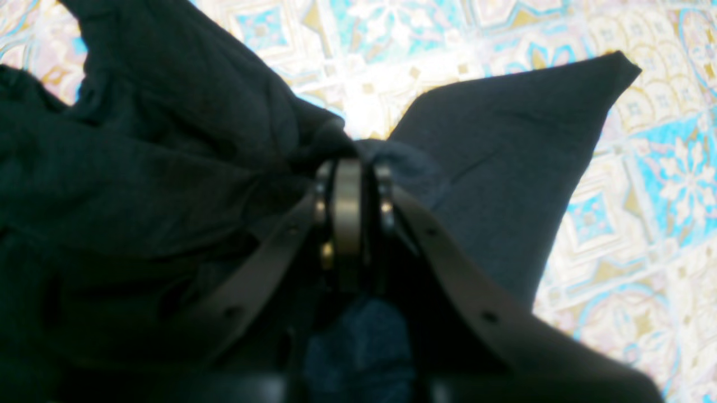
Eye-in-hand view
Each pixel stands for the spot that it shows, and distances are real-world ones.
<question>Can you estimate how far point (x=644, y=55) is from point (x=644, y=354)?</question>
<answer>Around 8.0 inches.</answer>
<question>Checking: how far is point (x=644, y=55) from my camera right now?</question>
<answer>Around 8.5 inches.</answer>
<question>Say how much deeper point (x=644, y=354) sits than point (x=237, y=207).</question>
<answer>Around 1.6 inches.</answer>
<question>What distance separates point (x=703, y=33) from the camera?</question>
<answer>Around 8.8 inches.</answer>
